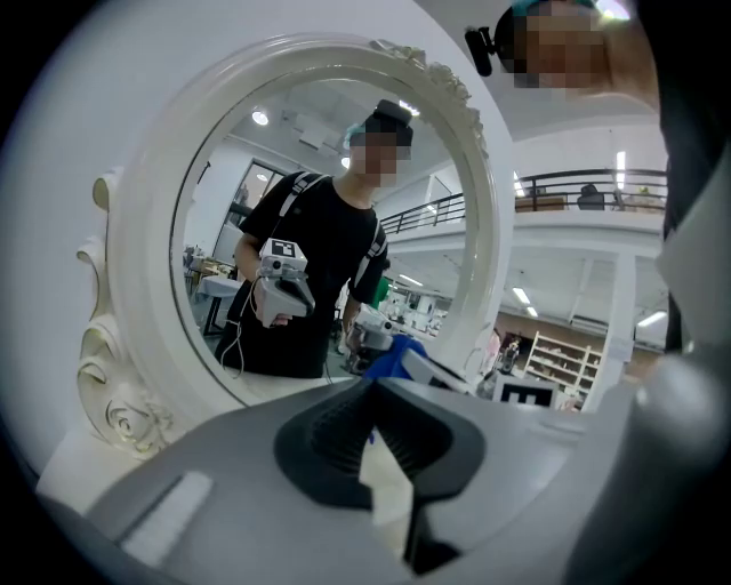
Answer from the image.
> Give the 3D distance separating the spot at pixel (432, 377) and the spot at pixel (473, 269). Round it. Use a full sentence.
Going straight from the spot at pixel (432, 377) to the spot at pixel (473, 269) covers 25 cm.
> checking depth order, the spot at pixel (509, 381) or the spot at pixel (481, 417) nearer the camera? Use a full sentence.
For the spot at pixel (509, 381) versus the spot at pixel (481, 417), closer to the camera is the spot at pixel (481, 417).
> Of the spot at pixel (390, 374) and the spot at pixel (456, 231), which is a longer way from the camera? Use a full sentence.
As for the spot at pixel (390, 374) and the spot at pixel (456, 231), the farther away is the spot at pixel (456, 231).
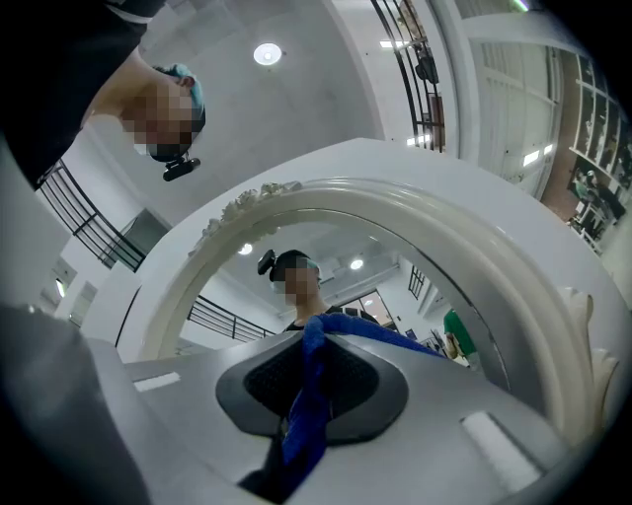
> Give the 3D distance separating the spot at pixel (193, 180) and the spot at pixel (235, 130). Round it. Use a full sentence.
Going straight from the spot at pixel (193, 180) to the spot at pixel (235, 130) covers 151 cm.
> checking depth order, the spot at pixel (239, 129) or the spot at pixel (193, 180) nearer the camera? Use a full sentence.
For the spot at pixel (239, 129) versus the spot at pixel (193, 180), closer to the camera is the spot at pixel (239, 129).
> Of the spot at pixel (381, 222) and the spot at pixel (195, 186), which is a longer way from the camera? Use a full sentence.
As for the spot at pixel (381, 222) and the spot at pixel (195, 186), the farther away is the spot at pixel (195, 186).
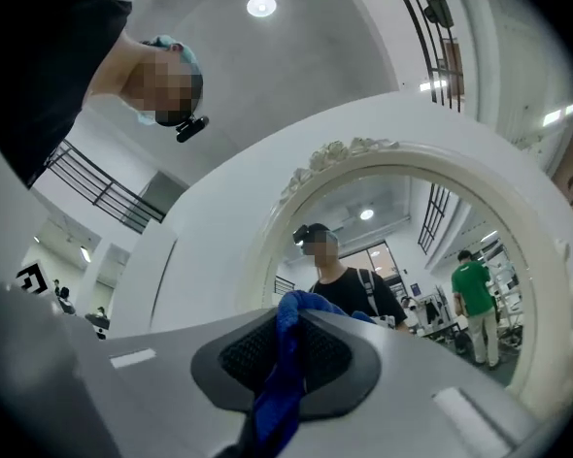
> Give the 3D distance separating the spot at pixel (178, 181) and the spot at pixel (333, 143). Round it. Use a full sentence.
Going straight from the spot at pixel (178, 181) to the spot at pixel (333, 143) covers 470 cm.
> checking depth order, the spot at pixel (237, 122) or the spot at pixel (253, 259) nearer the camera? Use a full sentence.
For the spot at pixel (237, 122) versus the spot at pixel (253, 259), closer to the camera is the spot at pixel (253, 259).
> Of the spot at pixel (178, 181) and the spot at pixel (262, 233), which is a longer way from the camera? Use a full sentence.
As for the spot at pixel (178, 181) and the spot at pixel (262, 233), the farther away is the spot at pixel (178, 181).
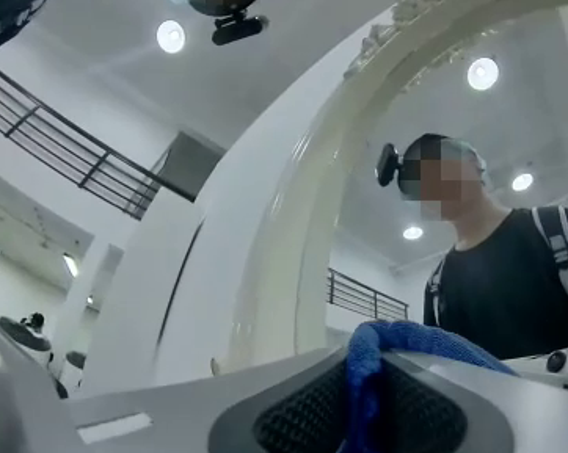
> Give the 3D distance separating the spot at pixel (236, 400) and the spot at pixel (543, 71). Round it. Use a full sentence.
Going straight from the spot at pixel (236, 400) to the spot at pixel (543, 71) covers 458 cm.
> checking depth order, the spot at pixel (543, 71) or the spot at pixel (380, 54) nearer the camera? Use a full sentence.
For the spot at pixel (543, 71) versus the spot at pixel (380, 54), closer to the camera is the spot at pixel (380, 54).
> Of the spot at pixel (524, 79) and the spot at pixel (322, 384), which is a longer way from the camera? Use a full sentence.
As for the spot at pixel (524, 79) and the spot at pixel (322, 384), the farther away is the spot at pixel (524, 79).
